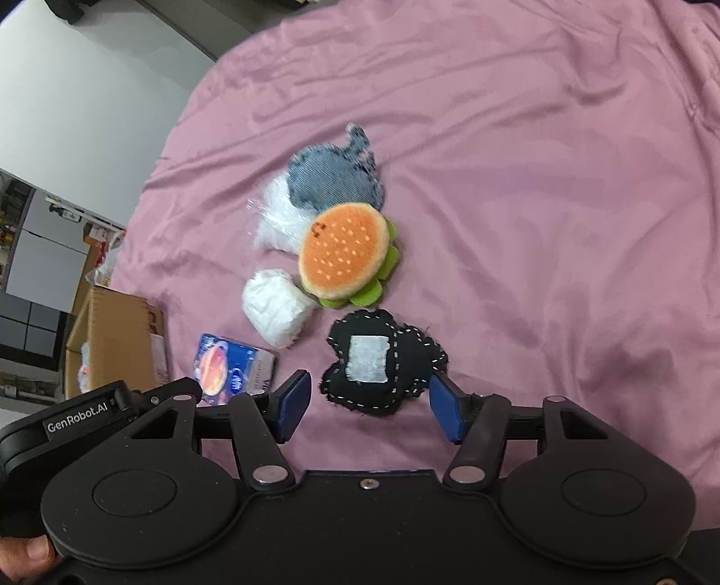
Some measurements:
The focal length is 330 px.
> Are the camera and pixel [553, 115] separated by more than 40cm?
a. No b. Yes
a
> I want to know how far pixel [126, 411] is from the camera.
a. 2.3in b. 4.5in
b
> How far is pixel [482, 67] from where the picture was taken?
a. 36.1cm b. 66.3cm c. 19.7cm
c
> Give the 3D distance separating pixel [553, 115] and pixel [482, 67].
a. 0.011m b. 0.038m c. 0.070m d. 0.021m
c
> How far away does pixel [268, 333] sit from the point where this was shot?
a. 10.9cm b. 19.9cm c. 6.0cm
b
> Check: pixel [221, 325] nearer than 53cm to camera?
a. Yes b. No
a
